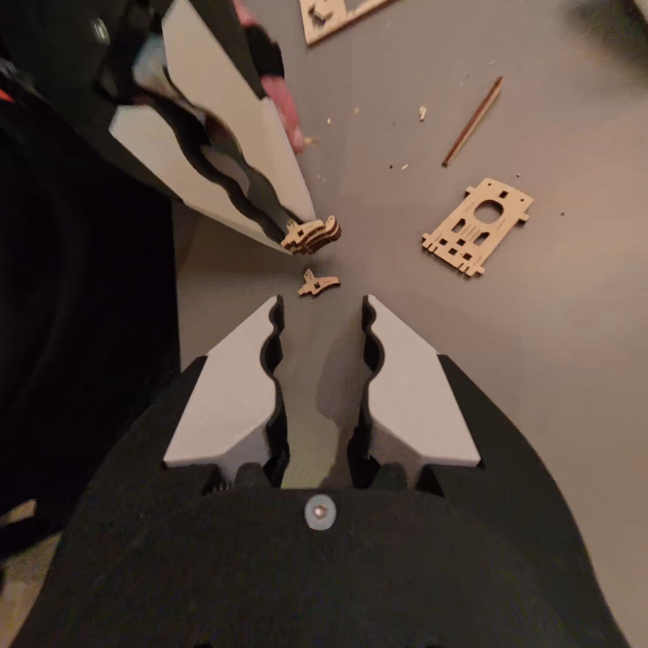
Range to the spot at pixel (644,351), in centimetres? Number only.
11.3
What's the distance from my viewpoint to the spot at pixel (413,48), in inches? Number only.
7.1
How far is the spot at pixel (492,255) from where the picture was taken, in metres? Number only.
0.140
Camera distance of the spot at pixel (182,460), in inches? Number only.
2.4
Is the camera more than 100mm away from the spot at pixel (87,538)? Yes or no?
No
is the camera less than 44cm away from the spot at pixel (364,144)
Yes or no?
Yes
